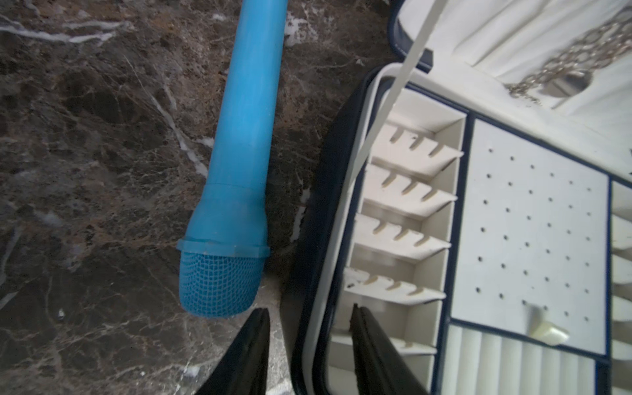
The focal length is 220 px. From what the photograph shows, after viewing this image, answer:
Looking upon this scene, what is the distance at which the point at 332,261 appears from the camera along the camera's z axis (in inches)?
3.68

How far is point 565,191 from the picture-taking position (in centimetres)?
12.9

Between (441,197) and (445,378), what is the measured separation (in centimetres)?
7.9

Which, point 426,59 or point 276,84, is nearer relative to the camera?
point 426,59

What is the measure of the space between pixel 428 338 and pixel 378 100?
0.363 ft

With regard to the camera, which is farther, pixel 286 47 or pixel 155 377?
pixel 286 47

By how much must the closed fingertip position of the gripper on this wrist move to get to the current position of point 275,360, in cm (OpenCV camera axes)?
(-2.4, 5.8, 5.5)

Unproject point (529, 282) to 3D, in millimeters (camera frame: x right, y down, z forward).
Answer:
(115, 45, 116)

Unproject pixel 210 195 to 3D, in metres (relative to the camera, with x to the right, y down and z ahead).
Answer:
(-0.054, 0.002, 0.119)

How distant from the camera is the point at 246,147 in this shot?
12.8cm

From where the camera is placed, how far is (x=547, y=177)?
0.13 metres

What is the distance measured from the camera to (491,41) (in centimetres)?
11.9

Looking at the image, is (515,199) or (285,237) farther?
(285,237)

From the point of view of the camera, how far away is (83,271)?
0.13 m

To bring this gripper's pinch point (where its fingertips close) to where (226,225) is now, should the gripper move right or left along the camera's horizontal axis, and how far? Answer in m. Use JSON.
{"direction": "left", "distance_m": 0.043}

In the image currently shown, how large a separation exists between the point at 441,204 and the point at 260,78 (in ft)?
0.41

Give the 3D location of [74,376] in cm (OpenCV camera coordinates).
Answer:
(-13.5, 10.0, 12.7)

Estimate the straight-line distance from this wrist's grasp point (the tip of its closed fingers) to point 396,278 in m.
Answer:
0.05

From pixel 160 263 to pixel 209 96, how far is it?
112 millimetres

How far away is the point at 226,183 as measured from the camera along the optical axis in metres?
0.12

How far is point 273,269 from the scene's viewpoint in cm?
15.8

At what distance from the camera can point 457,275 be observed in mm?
108

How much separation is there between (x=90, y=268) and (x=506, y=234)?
0.24 meters

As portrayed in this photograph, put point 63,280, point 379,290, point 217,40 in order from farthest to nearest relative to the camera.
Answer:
point 217,40 → point 63,280 → point 379,290

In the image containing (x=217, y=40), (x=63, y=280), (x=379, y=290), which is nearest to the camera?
(x=379, y=290)

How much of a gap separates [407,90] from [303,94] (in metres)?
0.09

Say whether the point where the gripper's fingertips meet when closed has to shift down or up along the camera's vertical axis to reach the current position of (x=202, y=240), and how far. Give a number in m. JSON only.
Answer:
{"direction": "up", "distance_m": 0.028}
